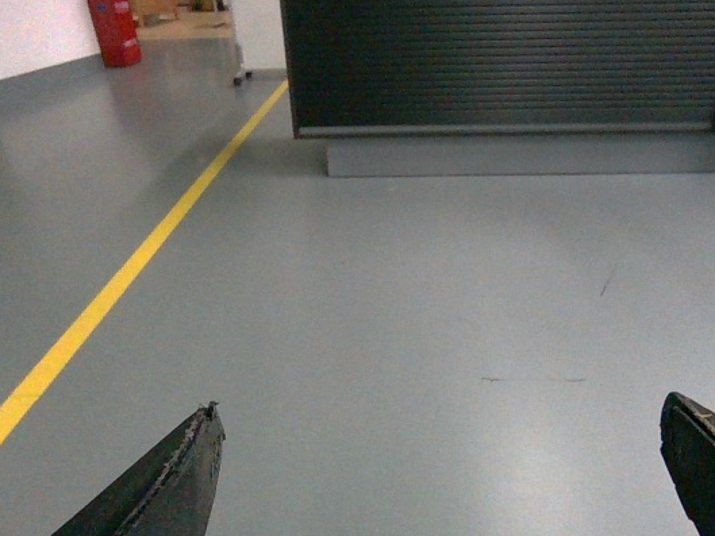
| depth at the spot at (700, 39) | 60.1 in |
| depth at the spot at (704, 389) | 35.2 in |
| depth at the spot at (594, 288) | 47.1 in |
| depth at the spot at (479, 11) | 60.4 in |
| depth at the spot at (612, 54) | 61.5 in |
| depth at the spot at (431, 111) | 65.7 in |
